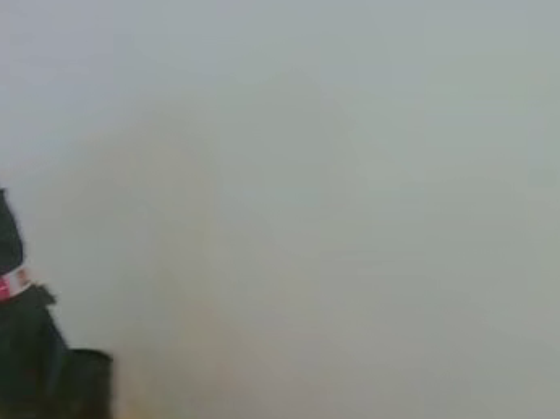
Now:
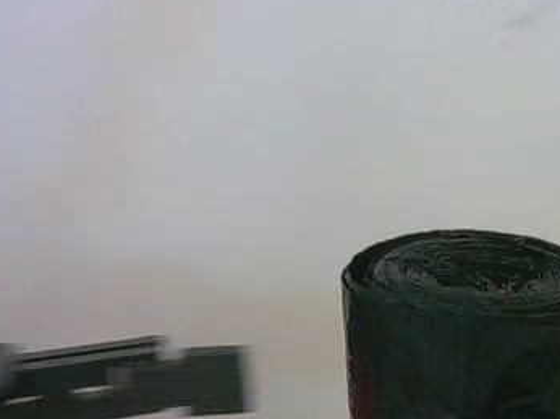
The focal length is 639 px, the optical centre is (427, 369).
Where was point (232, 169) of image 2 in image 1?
[526, 314]
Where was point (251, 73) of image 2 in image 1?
out of view
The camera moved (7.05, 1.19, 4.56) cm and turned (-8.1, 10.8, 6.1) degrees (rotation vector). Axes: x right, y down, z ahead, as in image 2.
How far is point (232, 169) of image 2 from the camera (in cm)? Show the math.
Same point in image 1: (526, 314)
Lens distortion: small
With the camera's turn undone = (526, 314) rotated by (8.1, -10.8, -6.1) degrees = (394, 218)
Shift in x = 394 − 232 = 162 px
Pixels from centre = 394 − 427 = -33 px
Depth = (focal length × move right − pixels from centre × move ahead) / shift = (639 × 7.05 − (-33) × 4.56) / 162 = (4504.95 − (-150.48)) / 162 = 4655.43 / 162 = 28.7 cm
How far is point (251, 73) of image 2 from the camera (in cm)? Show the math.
Same point in image 1: out of view, so can't triangulate
Depth by eye ≈ 25.7 cm
